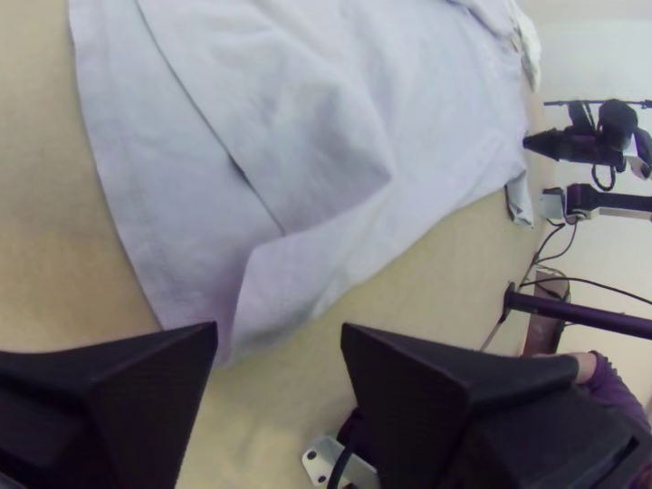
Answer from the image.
Q1. Estimate how far point 202,115 lies from point 219,318 in the physical scene. [inches]
A1. 3.8

Q2. Which is closer to the camera if you compare point 219,318 and point 446,378?
A2. point 446,378

Q3. the camera and point 195,260 less than 3 in apart?
A3. no

